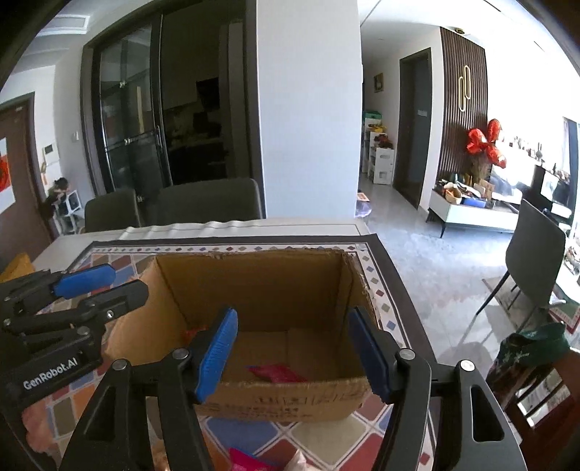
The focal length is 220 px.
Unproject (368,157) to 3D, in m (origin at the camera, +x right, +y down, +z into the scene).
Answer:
(1.303, -1.598, 3.482)

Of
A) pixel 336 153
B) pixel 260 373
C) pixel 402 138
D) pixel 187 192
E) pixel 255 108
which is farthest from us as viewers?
pixel 402 138

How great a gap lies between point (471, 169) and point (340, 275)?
2.65 meters

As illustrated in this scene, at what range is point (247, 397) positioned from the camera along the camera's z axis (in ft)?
0.46

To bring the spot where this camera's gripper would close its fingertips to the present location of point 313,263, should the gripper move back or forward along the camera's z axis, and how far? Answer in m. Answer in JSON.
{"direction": "forward", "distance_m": 0.123}

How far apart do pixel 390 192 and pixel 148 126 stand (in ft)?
10.20

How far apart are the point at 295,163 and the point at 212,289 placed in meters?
1.16

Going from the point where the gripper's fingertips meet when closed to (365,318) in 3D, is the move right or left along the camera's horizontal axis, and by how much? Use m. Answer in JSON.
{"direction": "right", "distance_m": 0.031}

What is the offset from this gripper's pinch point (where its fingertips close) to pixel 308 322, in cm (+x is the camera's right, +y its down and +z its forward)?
(2.1, 6.8, 17.8)

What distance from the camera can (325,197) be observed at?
1.40m

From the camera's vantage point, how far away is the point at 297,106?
1079 mm

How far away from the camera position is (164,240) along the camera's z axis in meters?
0.58

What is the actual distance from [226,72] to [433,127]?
2.12 metres

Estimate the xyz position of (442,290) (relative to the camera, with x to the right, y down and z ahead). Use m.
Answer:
(1.093, 0.298, 1.360)

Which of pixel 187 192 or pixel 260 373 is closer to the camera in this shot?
pixel 260 373

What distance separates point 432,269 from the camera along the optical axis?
1.56 meters

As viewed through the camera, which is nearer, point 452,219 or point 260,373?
point 260,373

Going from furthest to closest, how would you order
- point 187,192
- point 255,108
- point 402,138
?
point 402,138, point 255,108, point 187,192

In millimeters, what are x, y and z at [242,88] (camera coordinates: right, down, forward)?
(-317, -1009, 1103)

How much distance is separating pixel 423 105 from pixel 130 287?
3.19m

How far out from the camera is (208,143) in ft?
9.39

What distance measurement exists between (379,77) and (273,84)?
3.25m

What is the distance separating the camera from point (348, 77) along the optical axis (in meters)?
0.96

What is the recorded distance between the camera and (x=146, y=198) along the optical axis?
152.9 cm

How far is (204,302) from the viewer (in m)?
0.28

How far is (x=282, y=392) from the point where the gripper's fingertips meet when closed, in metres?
0.06

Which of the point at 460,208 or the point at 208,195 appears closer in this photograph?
the point at 208,195
